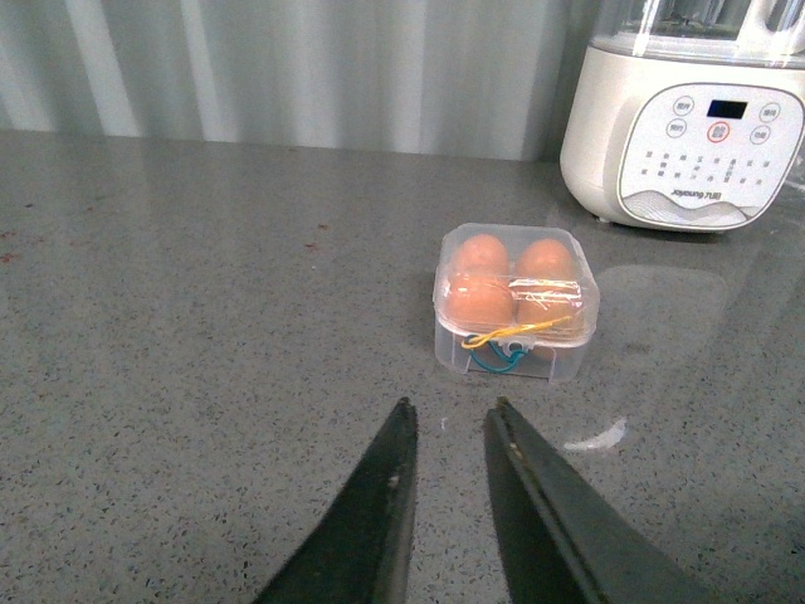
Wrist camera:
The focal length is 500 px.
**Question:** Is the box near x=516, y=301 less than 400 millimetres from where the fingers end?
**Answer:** yep

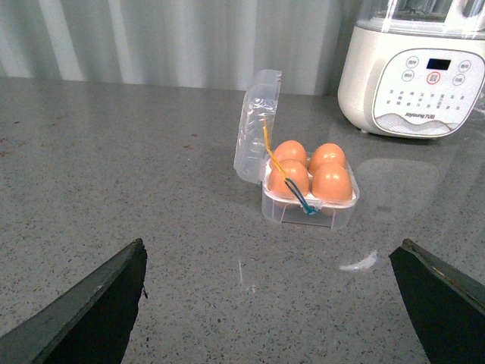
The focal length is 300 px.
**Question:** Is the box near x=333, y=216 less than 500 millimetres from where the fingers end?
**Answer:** yep

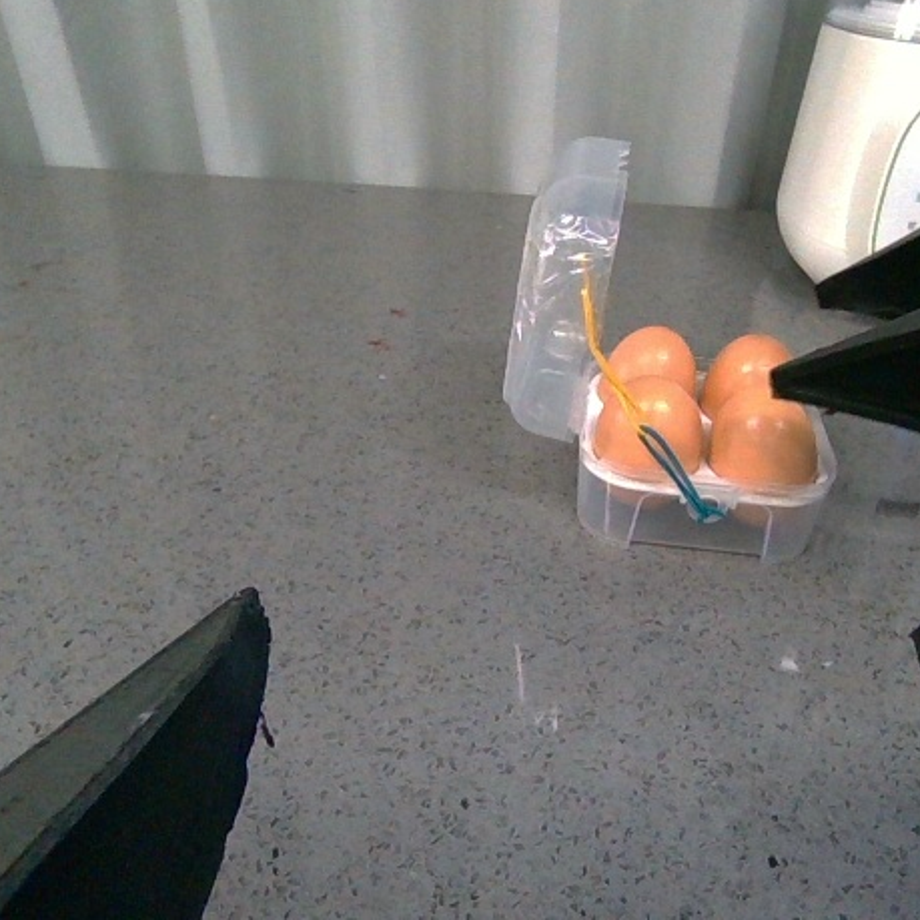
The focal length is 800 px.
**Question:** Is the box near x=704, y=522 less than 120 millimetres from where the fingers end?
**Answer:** nope

